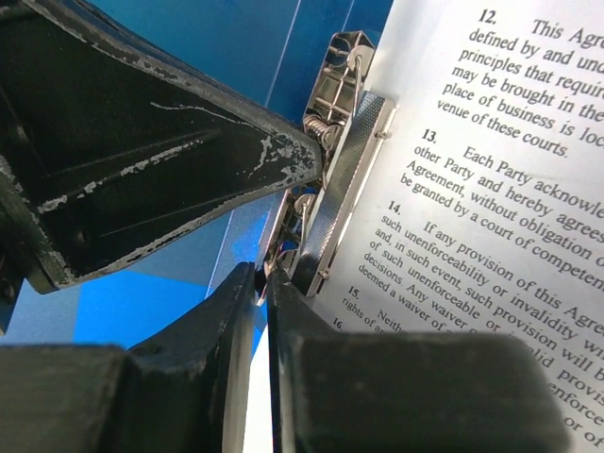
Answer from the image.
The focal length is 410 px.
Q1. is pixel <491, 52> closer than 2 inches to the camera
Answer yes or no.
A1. No.

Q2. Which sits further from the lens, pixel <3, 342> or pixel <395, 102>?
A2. pixel <3, 342>

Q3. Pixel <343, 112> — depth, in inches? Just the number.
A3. 4.9

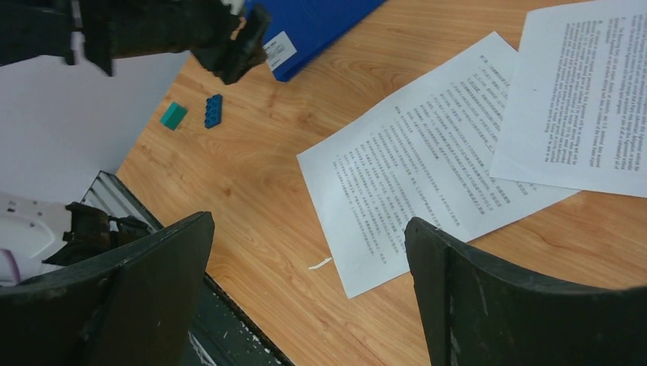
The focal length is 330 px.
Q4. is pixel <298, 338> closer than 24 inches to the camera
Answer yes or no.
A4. Yes.

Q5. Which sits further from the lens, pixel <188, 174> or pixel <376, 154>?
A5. pixel <188, 174>

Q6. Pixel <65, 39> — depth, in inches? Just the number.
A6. 9.7

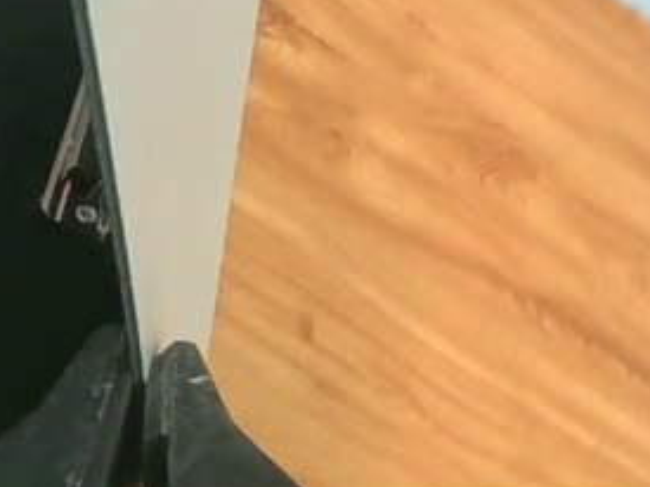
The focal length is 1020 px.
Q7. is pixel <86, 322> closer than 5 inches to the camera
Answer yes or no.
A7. No.

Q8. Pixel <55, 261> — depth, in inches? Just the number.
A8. 11.3

